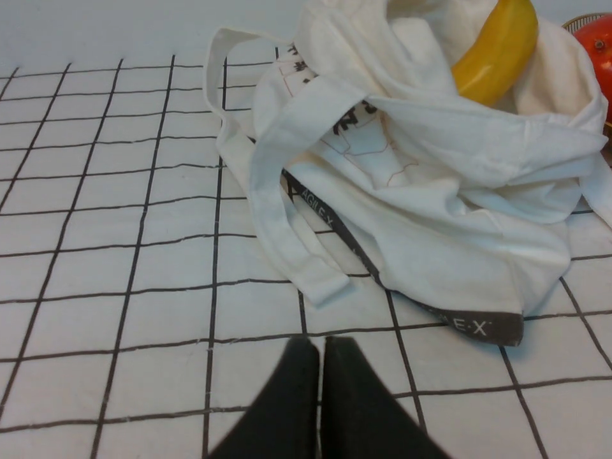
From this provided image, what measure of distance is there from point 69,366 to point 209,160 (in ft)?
0.57

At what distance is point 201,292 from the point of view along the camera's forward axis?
30.7 centimetres

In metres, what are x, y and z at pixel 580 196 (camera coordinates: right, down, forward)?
(0.163, -0.020, 0.342)

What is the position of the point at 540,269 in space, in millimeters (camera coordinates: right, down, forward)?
(128, 22, 315)

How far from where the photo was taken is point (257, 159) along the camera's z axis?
1.017ft

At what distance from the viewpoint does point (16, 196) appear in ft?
1.21

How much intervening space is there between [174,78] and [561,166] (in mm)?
322

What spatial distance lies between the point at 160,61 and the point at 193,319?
300 millimetres

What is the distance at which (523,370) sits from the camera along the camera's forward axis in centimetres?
27.1

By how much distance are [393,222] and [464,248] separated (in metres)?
0.04

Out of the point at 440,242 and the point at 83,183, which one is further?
the point at 83,183

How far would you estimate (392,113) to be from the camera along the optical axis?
0.29 meters

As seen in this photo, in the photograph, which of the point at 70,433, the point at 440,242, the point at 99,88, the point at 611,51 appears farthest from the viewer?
the point at 99,88

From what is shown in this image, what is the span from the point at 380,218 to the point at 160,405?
0.464 feet

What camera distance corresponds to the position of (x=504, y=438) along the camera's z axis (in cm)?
24.5

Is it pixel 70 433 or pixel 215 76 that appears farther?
pixel 215 76

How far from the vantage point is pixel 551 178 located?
302mm

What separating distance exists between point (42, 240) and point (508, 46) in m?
0.30

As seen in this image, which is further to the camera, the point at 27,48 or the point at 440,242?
the point at 27,48

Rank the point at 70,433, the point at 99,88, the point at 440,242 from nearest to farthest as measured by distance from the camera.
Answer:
the point at 70,433 → the point at 440,242 → the point at 99,88

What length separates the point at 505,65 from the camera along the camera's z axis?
1.170 feet

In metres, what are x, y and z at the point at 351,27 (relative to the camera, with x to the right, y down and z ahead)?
(0.024, -0.106, 0.304)

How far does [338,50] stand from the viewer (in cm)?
30.4
